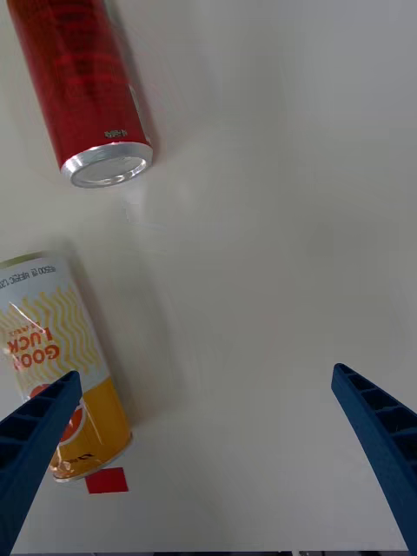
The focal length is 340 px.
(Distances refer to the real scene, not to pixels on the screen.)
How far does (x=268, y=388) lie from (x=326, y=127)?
0.511 feet

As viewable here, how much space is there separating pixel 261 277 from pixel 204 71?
12.6 centimetres

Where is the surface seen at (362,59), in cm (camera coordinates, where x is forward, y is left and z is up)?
(17.7, -8.1, 11.5)

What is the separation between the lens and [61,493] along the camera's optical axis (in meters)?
0.26

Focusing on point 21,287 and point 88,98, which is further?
point 21,287

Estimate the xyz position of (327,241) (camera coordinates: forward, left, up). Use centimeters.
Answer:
(19.2, -6.8, 2.1)

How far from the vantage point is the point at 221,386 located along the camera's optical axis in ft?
0.72

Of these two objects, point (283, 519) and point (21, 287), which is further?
point (283, 519)

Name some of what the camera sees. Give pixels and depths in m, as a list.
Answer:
- plain red can (81,91): 0.166 m
- orange-and-white can (61,364): 0.193 m

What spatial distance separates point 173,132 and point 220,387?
162 millimetres

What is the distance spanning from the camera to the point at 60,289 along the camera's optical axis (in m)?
0.20

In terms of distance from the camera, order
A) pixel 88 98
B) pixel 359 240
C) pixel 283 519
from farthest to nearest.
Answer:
1. pixel 283 519
2. pixel 359 240
3. pixel 88 98

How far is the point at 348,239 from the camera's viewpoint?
0.620 feet

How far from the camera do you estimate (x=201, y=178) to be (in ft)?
0.68

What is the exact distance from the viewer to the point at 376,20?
17.3 centimetres

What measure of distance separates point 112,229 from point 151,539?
0.23 metres

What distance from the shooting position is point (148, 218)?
217mm

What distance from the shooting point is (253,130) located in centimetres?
19.5
